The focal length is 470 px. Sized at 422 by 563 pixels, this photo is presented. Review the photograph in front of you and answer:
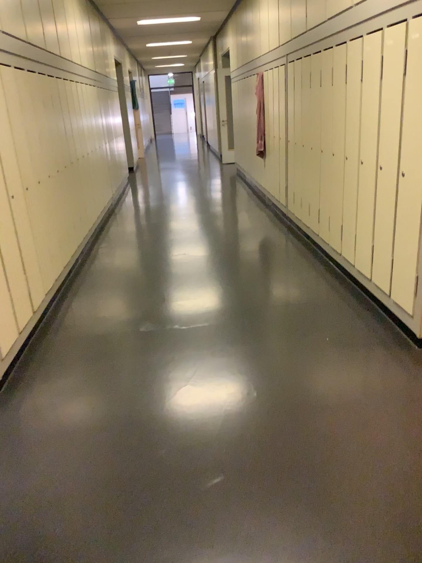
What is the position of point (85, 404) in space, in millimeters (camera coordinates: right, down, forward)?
(-651, 677, 2465)

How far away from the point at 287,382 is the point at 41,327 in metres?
1.83

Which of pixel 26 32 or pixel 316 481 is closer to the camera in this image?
pixel 316 481

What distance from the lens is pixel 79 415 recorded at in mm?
2379

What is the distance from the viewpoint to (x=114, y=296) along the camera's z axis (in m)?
3.83

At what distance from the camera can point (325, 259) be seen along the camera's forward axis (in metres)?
4.27

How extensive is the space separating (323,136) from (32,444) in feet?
10.5

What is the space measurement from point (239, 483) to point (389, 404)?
87 cm

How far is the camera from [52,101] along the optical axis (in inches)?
166

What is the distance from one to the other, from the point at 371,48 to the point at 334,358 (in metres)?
1.91

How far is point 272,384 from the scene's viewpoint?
2.52 m

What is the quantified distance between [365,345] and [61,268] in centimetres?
252

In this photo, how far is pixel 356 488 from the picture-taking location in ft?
5.96

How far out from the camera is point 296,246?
4.68 meters

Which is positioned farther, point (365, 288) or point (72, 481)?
point (365, 288)

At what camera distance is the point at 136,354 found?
9.65ft

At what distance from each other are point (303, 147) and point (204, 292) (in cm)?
185

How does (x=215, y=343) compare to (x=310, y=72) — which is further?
(x=310, y=72)

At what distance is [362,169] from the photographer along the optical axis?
10.5 feet

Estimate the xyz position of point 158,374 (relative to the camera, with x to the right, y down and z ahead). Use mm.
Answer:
(-298, 566, 2705)

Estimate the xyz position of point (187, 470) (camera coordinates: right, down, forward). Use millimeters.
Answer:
(-97, 818, 1973)

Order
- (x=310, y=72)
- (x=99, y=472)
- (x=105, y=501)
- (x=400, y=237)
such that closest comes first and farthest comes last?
(x=105, y=501) < (x=99, y=472) < (x=400, y=237) < (x=310, y=72)

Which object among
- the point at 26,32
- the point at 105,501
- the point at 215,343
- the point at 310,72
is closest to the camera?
the point at 105,501
